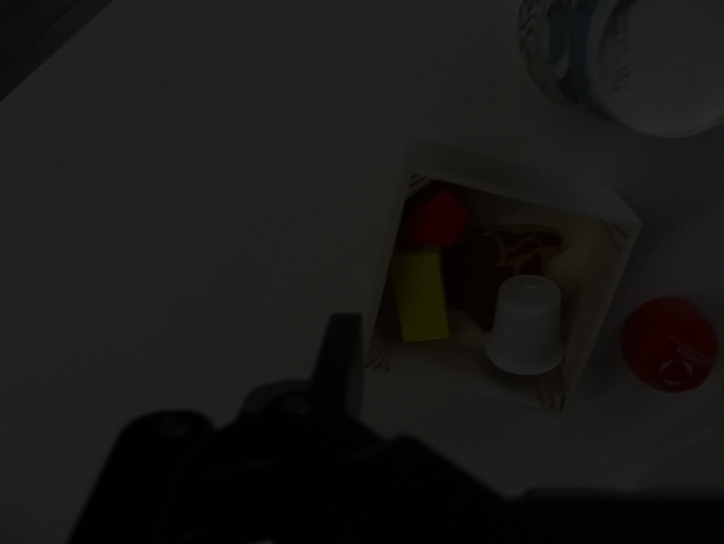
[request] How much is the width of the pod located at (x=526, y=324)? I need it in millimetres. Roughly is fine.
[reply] 40 mm
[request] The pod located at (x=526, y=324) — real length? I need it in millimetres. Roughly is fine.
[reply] 62 mm
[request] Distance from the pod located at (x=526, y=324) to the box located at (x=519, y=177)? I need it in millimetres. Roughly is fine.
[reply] 86 mm
